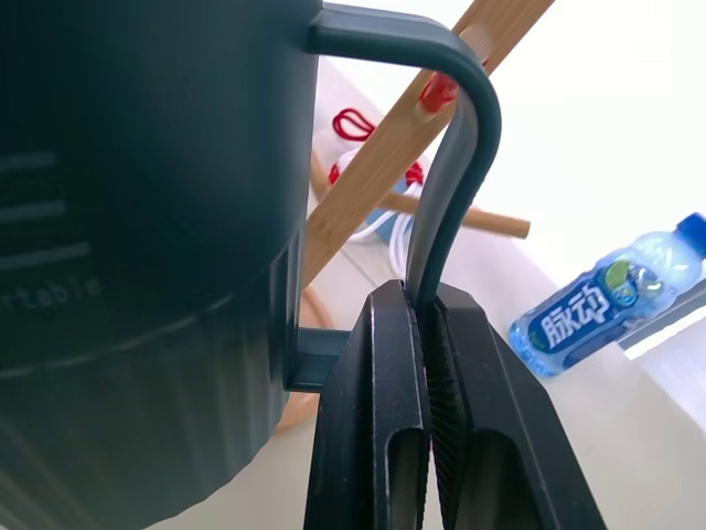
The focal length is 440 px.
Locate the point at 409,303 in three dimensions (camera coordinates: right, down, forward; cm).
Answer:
(1.1, 0.7, 8.1)

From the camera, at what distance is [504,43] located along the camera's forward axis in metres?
0.166

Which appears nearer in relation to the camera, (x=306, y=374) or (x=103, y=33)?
(x=103, y=33)

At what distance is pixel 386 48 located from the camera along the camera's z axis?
59 mm

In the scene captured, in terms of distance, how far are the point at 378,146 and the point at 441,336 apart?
0.135 meters

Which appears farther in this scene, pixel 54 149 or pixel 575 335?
pixel 575 335

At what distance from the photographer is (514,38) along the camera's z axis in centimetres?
16.5

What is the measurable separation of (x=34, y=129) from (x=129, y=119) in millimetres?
11

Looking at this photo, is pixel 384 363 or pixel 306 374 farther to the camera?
pixel 306 374

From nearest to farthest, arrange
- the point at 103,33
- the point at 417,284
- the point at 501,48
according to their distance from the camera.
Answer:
the point at 103,33 < the point at 417,284 < the point at 501,48

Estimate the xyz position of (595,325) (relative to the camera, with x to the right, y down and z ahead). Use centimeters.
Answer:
(24.8, 6.2, 43.7)

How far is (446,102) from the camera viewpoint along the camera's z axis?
0.573 ft

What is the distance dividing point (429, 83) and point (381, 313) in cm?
12.7

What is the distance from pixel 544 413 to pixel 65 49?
78 mm

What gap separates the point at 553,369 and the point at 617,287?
0.113 metres

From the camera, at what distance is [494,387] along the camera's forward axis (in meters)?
0.063

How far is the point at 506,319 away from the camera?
53.2 cm

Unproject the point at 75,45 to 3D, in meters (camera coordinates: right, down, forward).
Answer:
(-0.033, -0.026, 0.052)

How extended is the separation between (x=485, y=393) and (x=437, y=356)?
0.46 inches

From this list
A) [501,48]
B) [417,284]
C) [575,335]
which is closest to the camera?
[417,284]

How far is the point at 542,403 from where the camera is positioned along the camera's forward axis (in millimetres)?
63

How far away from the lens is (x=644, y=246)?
0.428 metres

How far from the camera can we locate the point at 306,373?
0.323 feet
